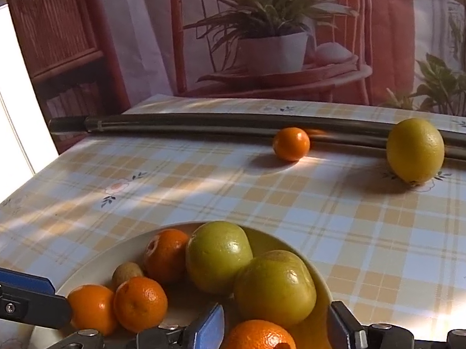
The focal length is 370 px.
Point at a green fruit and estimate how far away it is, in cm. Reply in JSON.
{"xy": [217, 249], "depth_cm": 21.8}
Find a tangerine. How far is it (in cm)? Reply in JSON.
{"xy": [92, 302], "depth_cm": 21.0}
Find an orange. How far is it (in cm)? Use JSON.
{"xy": [141, 300], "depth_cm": 21.2}
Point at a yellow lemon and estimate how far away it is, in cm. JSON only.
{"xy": [415, 145], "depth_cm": 29.6}
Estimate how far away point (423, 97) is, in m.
0.809
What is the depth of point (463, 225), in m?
0.271
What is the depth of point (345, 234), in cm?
28.3
